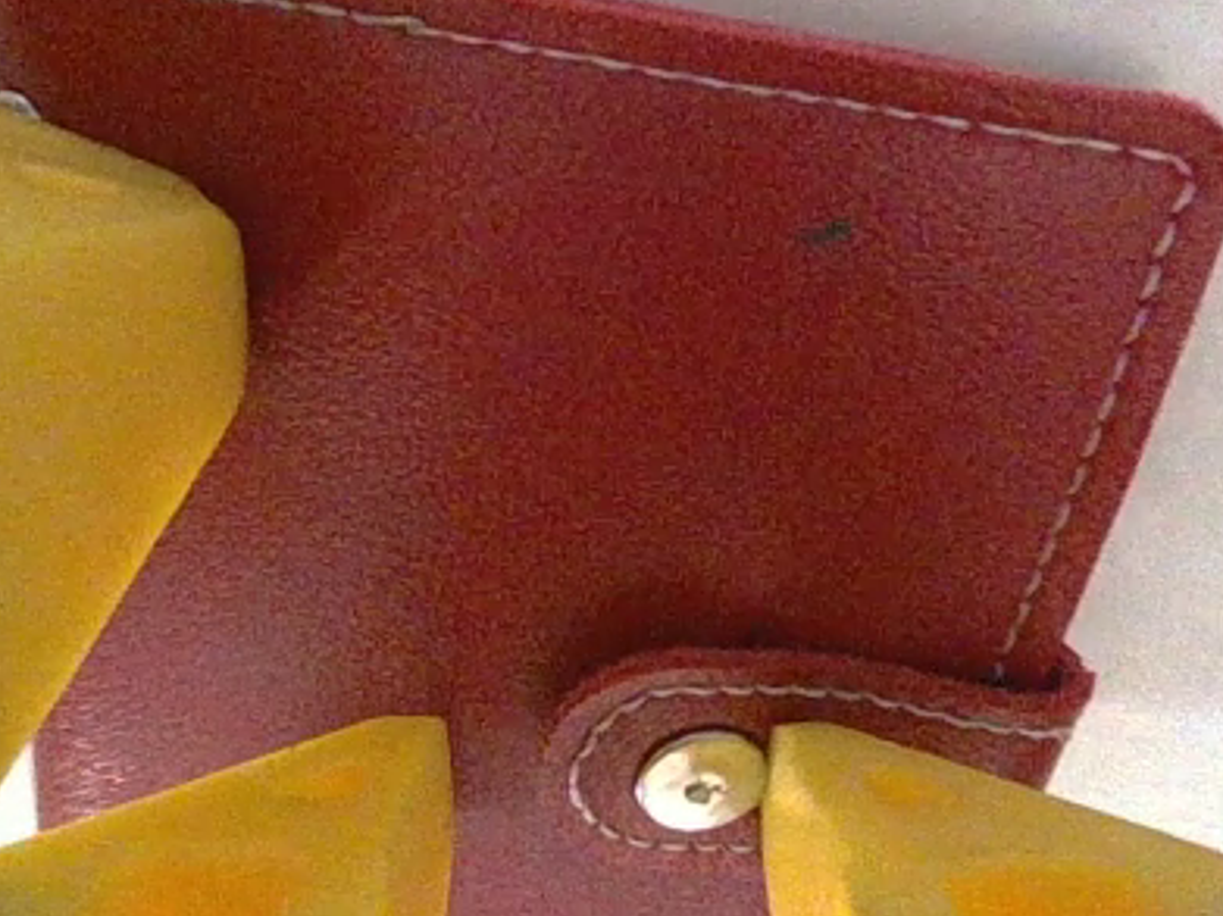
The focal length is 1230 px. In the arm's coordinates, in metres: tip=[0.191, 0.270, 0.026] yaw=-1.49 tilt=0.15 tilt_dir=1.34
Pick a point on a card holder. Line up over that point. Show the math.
Card holder: pixel (633, 307)
Spot straight below the gripper: (613, 776)
Error right in the image ≈ 0.001 m
Error up in the image ≈ 0.037 m
Image right, in the arm's axes = (cos(yaw), sin(yaw)) = (cos(-1.49), sin(-1.49)) = (0.081, -0.997)
Image up, in the arm's axes = (-sin(yaw), cos(yaw)) = (0.997, 0.081)
Move = error right * image right + error up * image up = 0.001 * (0.081, -0.997) + 0.037 * (0.997, 0.081) = (0.037, 0.002) m
Target = tip + move = (0.191, 0.270) + (0.037, 0.002) = (0.228, 0.272) m
Distance to move = sqrt(0.037^2 + 0.002^2) = 0.037 m
Lined up before moving (within 0.02 m)? 0.037 >= 0.02, so no
